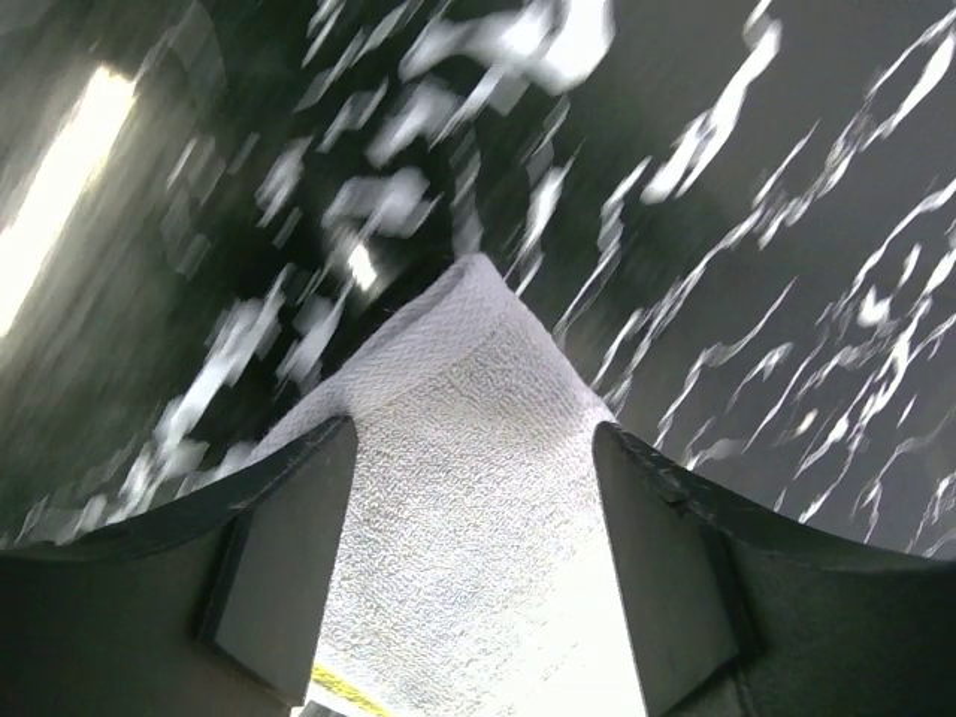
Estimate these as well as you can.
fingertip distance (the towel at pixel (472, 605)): 0.064 meters.
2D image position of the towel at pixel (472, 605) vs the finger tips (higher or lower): Lower.
